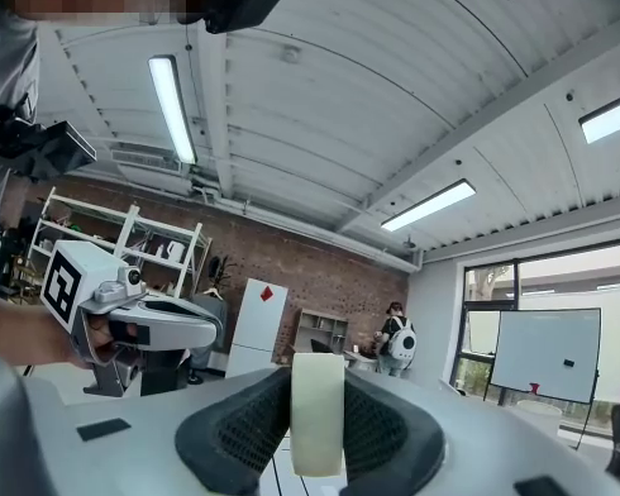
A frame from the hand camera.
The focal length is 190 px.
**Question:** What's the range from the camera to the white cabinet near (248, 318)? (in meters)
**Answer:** 2.18

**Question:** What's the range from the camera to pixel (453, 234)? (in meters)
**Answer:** 2.69

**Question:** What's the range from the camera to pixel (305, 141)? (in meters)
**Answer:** 1.90

